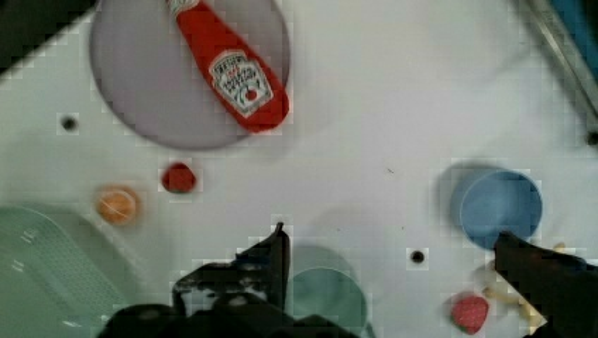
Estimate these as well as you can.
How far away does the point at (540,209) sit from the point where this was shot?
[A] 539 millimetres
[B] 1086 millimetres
A
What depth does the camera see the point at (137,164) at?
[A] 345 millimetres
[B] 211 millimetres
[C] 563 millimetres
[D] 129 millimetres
C
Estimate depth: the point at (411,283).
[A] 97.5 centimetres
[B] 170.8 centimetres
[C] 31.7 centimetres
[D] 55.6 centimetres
D
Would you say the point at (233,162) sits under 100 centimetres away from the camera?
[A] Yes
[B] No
A
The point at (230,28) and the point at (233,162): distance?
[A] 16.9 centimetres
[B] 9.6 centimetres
A
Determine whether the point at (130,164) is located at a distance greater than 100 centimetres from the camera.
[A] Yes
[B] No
B
